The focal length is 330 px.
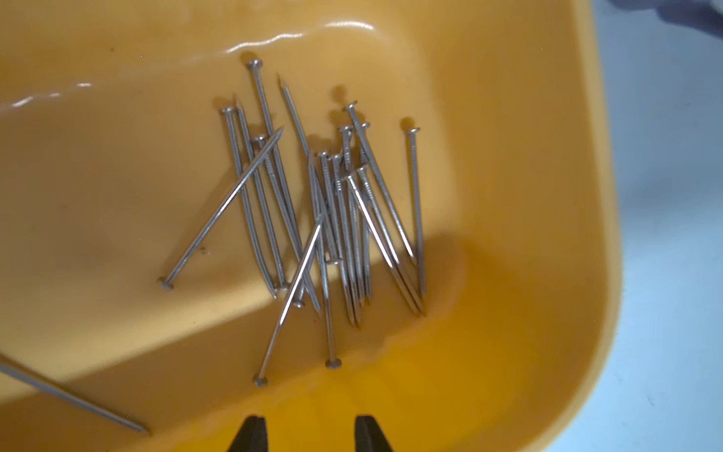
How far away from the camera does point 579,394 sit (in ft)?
0.352

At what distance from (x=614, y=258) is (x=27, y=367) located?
0.664ft

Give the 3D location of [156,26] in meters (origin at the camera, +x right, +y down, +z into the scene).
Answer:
(-0.071, -0.064, 0.107)

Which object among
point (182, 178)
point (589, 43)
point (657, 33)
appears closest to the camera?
point (589, 43)

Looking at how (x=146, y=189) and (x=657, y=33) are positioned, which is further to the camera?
(x=657, y=33)

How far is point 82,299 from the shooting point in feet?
0.362

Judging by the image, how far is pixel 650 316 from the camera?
0.716ft

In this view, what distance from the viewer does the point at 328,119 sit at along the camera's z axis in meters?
0.139

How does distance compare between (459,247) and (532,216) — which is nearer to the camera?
(532,216)

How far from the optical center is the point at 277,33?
0.415 ft

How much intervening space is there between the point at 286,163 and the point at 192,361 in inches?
3.42

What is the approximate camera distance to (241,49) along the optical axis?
123 millimetres

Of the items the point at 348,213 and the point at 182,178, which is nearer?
the point at 182,178

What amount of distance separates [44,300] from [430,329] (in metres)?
0.159

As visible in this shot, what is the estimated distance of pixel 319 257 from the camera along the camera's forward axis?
14.1 cm

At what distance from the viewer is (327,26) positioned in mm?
134

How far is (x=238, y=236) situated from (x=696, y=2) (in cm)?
21.9

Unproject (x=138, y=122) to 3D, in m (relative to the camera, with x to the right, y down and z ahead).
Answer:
(-0.083, -0.036, 0.113)

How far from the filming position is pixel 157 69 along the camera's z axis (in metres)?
0.113

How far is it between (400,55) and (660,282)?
0.200 m

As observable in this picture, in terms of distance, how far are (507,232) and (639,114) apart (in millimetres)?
127

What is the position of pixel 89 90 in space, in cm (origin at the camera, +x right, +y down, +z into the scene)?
(-9.6, -4.5, 10.6)

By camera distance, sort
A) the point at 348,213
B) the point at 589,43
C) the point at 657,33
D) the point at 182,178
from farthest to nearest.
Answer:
the point at 657,33, the point at 348,213, the point at 182,178, the point at 589,43
